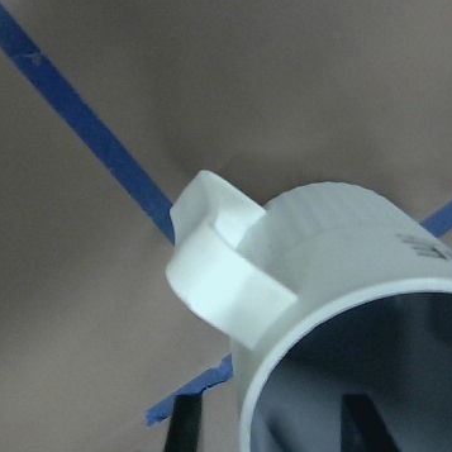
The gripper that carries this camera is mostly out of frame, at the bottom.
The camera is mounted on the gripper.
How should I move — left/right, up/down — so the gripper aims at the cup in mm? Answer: Right 13 mm, up 44 mm.
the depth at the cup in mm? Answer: 132 mm.
